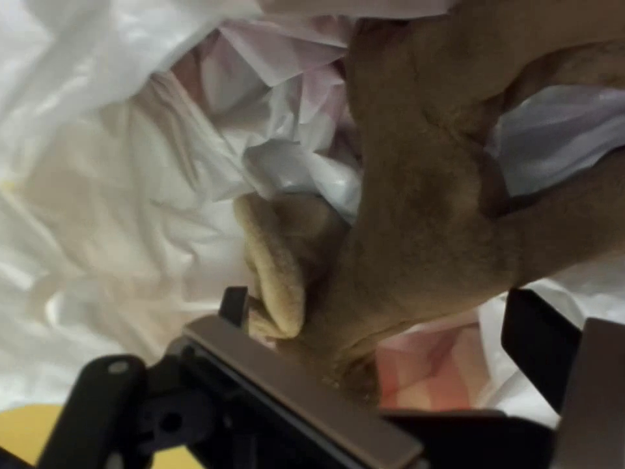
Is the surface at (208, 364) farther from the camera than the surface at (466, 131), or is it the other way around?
surface at (466, 131)

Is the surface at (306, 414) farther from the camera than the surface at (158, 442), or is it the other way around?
surface at (158, 442)

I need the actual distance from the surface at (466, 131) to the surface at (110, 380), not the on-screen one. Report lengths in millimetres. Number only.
118

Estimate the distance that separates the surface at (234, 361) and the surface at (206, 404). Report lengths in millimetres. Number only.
14

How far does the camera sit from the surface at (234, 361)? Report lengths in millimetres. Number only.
104

